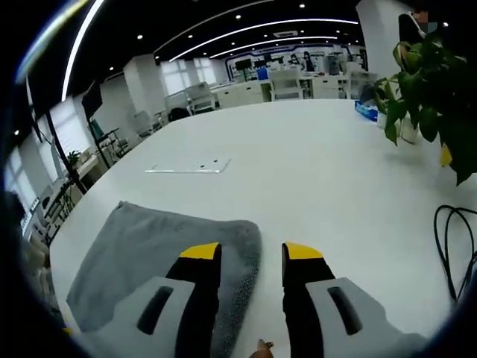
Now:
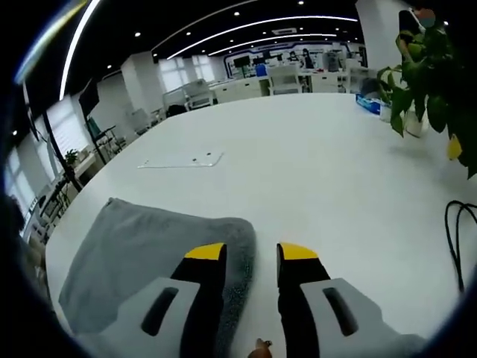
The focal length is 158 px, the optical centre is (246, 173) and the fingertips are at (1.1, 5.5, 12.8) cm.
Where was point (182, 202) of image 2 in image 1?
[193, 206]
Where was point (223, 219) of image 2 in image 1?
[233, 222]
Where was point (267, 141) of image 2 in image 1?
[270, 149]
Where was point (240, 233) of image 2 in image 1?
[248, 233]
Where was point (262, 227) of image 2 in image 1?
[267, 229]
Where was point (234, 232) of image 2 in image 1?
[244, 232]
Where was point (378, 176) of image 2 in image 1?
[373, 182]
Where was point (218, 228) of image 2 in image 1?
[227, 230]
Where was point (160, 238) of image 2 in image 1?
[174, 240]
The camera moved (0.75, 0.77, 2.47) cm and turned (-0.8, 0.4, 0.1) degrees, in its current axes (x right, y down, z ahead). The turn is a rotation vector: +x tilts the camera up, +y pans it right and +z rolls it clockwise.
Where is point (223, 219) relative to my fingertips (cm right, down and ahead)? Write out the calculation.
In image 1: (233, 222)
Lens distortion: small
Corrected for the turn = (233, 222) rotated by (0.8, -0.4, -0.1) degrees = (232, 220)
Shift in x = 232 − 223 = 9 px, too small to triangulate
Estimated depth ≈ 18.3 cm
Right of the camera ≈ -2.8 cm
Down from the camera ≈ 5.5 cm
Offset = (right, down, depth) − fingertips = (-2.8, 5.5, 18.3) − (1.1, 5.5, 12.8) = (-3.9, 0.0, 5.5) cm
Would closing now pinch that exact spot? no
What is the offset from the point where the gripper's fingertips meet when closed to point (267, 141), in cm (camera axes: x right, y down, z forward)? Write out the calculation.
In image 1: (270, 149)
Lens distortion: small
Corrected for the turn = (270, 149) rotated by (0.8, -0.4, -0.1) degrees = (269, 147)
Shift in y = 147 − 141 = 6 px, too small to triangulate
Estimated depth ≈ 33.1 cm
Right of the camera ≈ 4.4 cm
Down from the camera ≈ -6.9 cm
Offset = (right, down, depth) − fingertips = (4.4, -6.9, 33.1) − (1.1, 5.5, 12.8) = (3.3, -12.4, 20.3) cm
Would closing now pinch that exact spot? no
